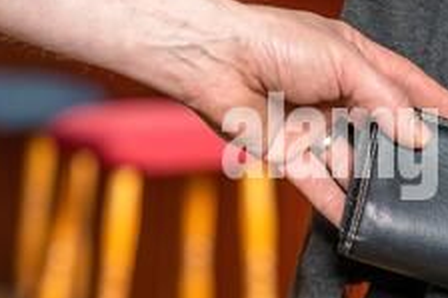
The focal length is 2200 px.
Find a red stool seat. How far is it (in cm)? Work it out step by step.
Pixel: (143, 137)
Opposite edges: (53, 125), (223, 149)
Apparent span = √((223 - 53)² + (149 - 125)²) = 172 px
Physical span ≈ 28.8 cm
Distance from the camera = focal length · physical span / apparent span = 2200 · 28.8 / 172 = 368.4 cm
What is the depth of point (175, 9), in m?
2.296
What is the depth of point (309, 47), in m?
2.301
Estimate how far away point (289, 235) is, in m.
4.373
